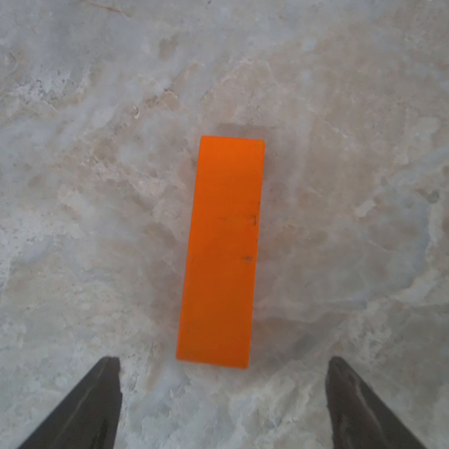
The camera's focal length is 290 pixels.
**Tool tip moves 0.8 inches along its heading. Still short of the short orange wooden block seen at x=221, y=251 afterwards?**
Yes.

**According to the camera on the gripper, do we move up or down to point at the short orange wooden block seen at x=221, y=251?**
To line up on the short orange wooden block seen at x=221, y=251, the camera view shows the gripper should go up.

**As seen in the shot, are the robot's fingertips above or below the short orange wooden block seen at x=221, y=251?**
In the shot, the robot's fingertips are below the short orange wooden block seen at x=221, y=251.

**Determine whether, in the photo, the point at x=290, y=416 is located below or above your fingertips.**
The point at x=290, y=416 appears below the fingertips in the photo.

